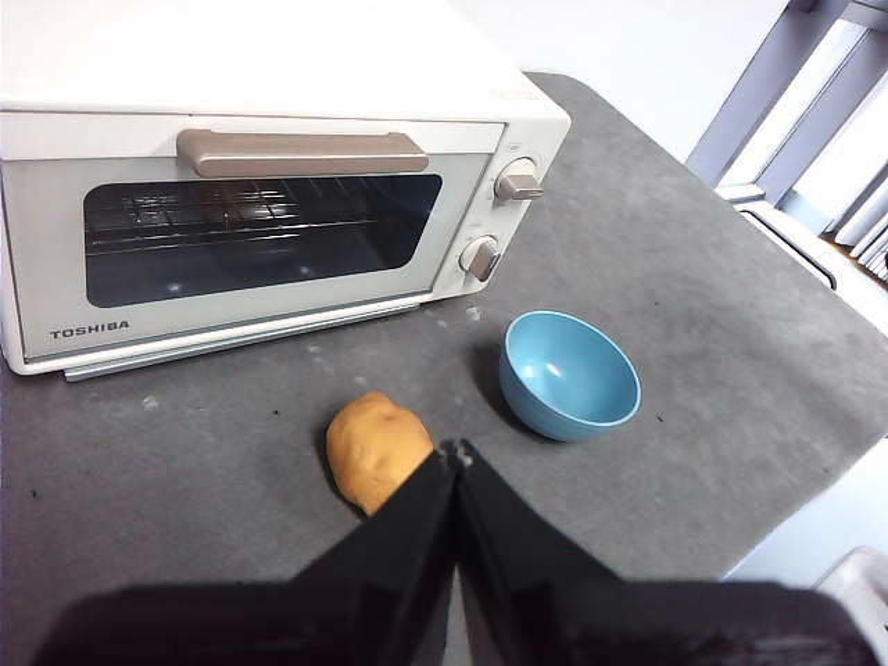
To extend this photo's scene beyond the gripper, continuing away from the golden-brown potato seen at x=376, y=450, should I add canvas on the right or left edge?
right
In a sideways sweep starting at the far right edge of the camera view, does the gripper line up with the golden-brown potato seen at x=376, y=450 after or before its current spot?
after
